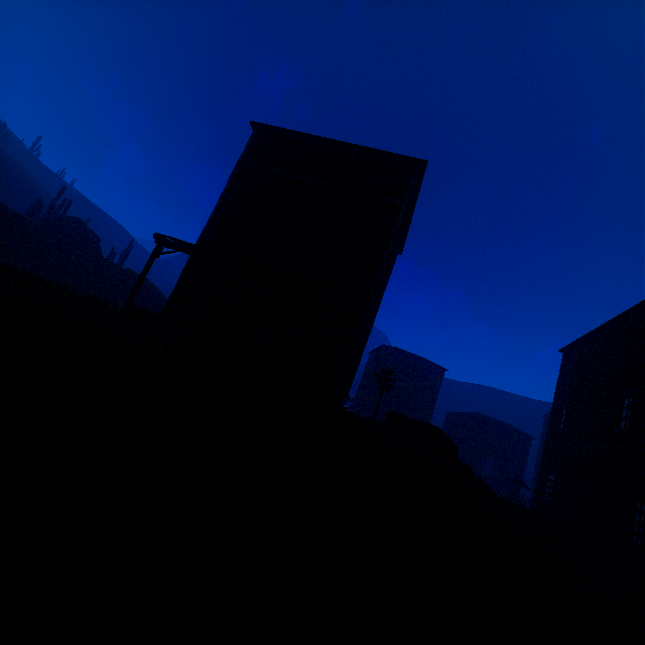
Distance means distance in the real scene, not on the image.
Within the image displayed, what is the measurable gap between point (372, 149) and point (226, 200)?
6894mm

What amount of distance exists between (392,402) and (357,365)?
2170cm

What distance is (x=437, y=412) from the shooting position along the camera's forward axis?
79.6 metres

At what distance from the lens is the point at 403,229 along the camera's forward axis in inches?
723

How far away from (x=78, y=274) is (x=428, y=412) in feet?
122

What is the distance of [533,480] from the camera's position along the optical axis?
4212 centimetres

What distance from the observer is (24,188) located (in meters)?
47.7

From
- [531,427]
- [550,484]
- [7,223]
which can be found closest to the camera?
[550,484]

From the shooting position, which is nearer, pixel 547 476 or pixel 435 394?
pixel 547 476

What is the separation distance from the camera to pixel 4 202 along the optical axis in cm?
4350

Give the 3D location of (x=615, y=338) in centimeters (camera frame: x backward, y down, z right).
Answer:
(-1533, 74, 1392)

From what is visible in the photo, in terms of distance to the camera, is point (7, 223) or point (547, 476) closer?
point (547, 476)

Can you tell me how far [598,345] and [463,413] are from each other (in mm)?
25304

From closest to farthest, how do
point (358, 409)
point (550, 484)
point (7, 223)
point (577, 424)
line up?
point (577, 424) → point (550, 484) → point (7, 223) → point (358, 409)

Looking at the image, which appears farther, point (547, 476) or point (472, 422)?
point (472, 422)

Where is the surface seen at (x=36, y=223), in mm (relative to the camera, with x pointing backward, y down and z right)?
(-26250, -8080, -23256)

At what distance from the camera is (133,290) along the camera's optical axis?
1177 centimetres

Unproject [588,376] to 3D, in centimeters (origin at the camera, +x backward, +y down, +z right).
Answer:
(-1688, 282, 1390)

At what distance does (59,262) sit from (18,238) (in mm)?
2722

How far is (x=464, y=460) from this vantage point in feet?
126

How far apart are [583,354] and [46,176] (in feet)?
313

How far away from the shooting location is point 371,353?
151 feet

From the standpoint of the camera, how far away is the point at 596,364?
16.4 m
